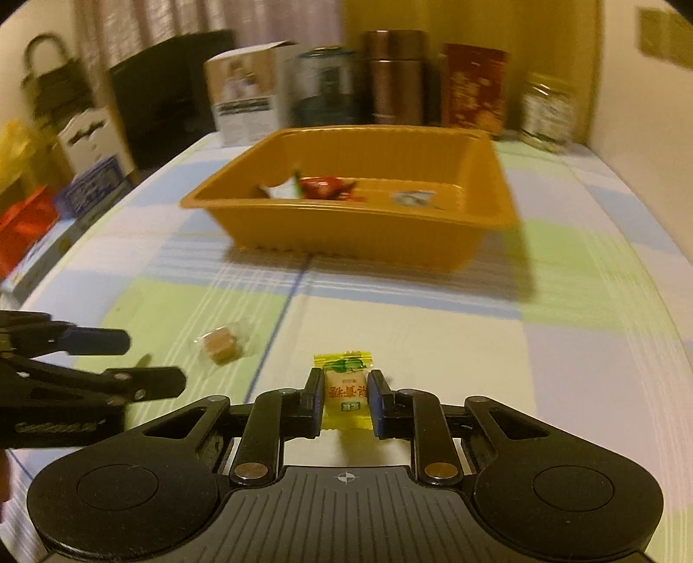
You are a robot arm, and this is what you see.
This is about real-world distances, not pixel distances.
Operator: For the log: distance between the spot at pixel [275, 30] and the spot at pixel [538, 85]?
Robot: 125.0 cm.
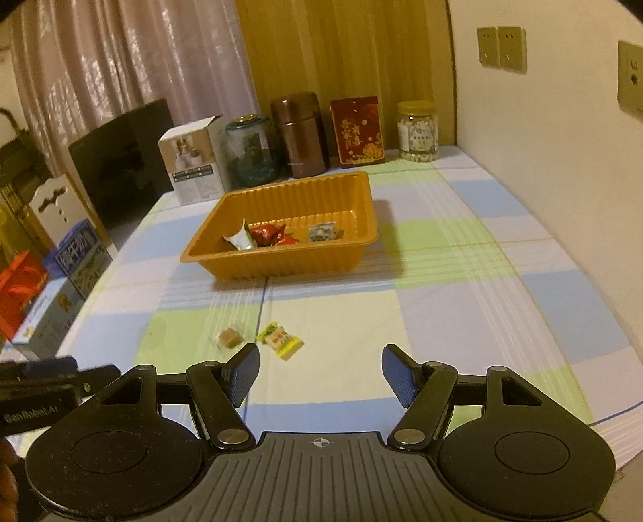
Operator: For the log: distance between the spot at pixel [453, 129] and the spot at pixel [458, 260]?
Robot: 51.1 cm.
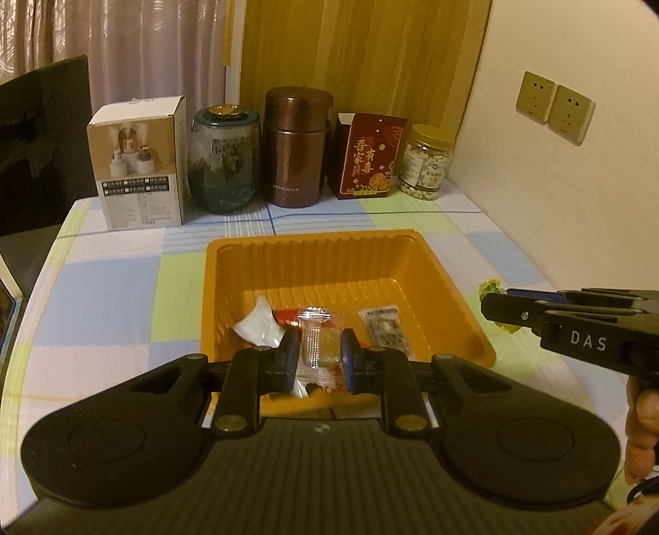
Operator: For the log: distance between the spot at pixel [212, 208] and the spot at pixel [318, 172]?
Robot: 18.8 cm.
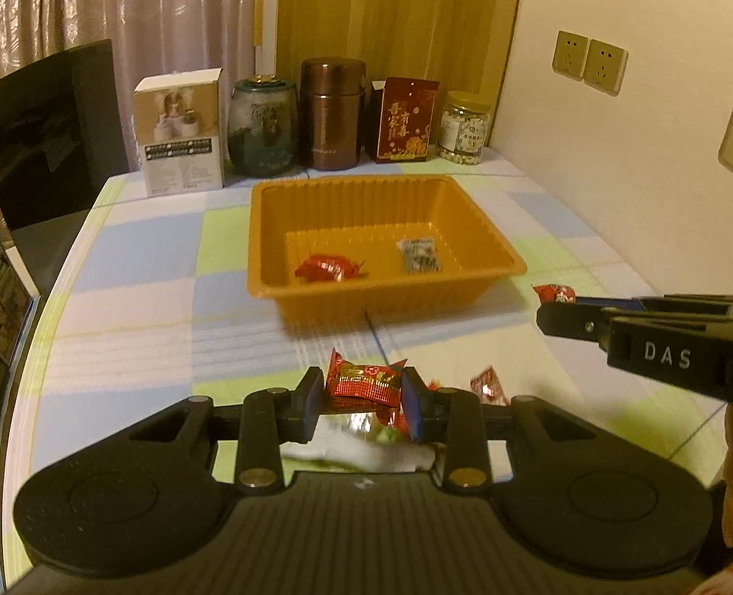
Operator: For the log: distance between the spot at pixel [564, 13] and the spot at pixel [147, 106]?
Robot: 75.5 cm.
